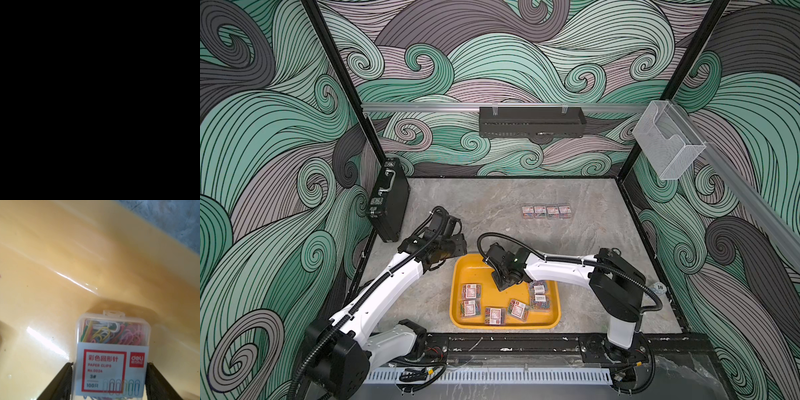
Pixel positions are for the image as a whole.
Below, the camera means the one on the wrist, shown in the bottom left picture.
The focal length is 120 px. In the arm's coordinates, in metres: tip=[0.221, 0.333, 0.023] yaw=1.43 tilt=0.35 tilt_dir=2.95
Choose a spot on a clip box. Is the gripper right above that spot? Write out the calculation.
Clip box: pixel (113, 337)
Where the gripper would land: (107, 370)
Offset right in the picture ~ 0.004 m
Offset up in the picture ~ 0.029 m
Picture right, in the arm's axes = (cos(yaw), sin(yaw)) = (cos(1.43), sin(1.43)) = (0.140, 0.990)
Picture up, in the arm's axes = (-sin(yaw), cos(yaw)) = (-0.990, 0.140)
Move = offset right * picture right + offset up * picture up = 0.004 * (0.140, 0.990) + 0.029 * (-0.990, 0.140) = (-0.028, 0.008) m
New position = tip + move = (0.221, 0.333) + (-0.028, 0.008) = (0.193, 0.341) m
Distance to move = sqrt((-0.028)**2 + 0.008**2) = 0.029 m
Lined up (within 0.02 m)? 0.029 >= 0.02, so no
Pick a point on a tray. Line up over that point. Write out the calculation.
Tray: pixel (43, 270)
Where the gripper would land: (107, 370)
Offset right in the picture ~ -0.051 m
Offset up in the picture ~ 0.074 m
Picture right, in the arm's axes = (cos(yaw), sin(yaw)) = (cos(1.43), sin(1.43)) = (0.140, 0.990)
Picture up, in the arm's axes = (-sin(yaw), cos(yaw)) = (-0.990, 0.140)
Move = offset right * picture right + offset up * picture up = -0.051 * (0.140, 0.990) + 0.074 * (-0.990, 0.140) = (-0.080, -0.040) m
New position = tip + move = (0.221, 0.333) + (-0.080, -0.040) = (0.141, 0.293) m
Distance to move = sqrt((-0.080)**2 + (-0.040)**2) = 0.089 m
Lined up to begin with (within 0.02 m)? 0.089 >= 0.02, so no
